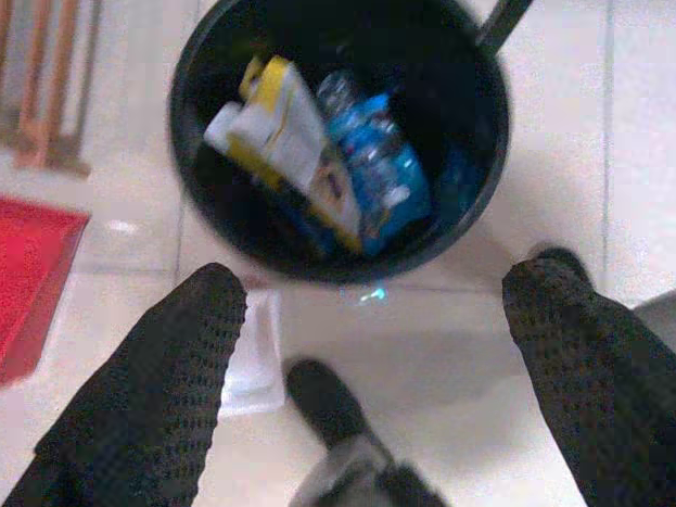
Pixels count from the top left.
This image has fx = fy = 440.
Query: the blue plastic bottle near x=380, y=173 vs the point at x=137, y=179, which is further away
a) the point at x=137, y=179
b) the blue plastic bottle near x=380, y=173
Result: a)
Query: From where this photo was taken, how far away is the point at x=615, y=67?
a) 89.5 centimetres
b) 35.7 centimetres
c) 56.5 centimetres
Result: c)
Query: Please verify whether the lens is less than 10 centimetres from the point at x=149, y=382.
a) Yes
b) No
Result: a)
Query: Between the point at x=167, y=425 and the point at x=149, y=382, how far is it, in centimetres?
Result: 0.7 centimetres.
